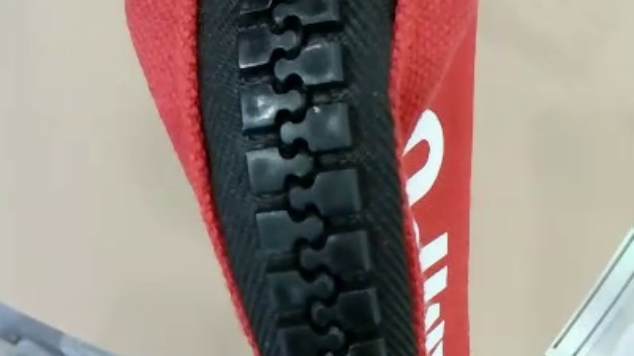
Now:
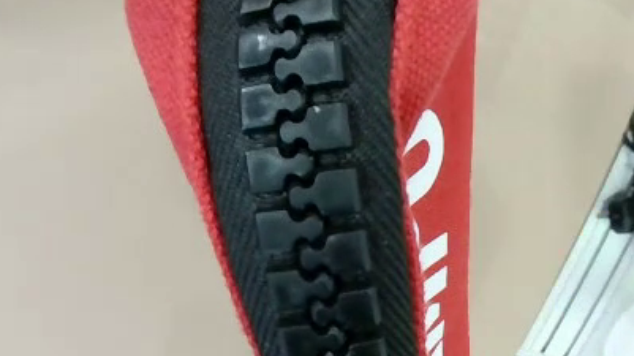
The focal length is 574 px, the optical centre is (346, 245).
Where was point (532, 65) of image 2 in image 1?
[619, 57]
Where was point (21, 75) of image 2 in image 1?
out of view
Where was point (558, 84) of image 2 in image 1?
out of view
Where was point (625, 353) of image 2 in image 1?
out of view
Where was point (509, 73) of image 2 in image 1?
[599, 60]
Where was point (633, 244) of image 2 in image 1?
out of view
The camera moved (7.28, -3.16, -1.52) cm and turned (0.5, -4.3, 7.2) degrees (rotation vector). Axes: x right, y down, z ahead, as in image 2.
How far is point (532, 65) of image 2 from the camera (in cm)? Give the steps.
Match in image 1: (619, 57)
Lens distortion: too large to triangulate
Depth by eye ≈ 34.5 cm
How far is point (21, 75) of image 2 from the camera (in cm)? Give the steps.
Match in image 1: out of view, so can't triangulate
Depth by eye ≈ 33.4 cm
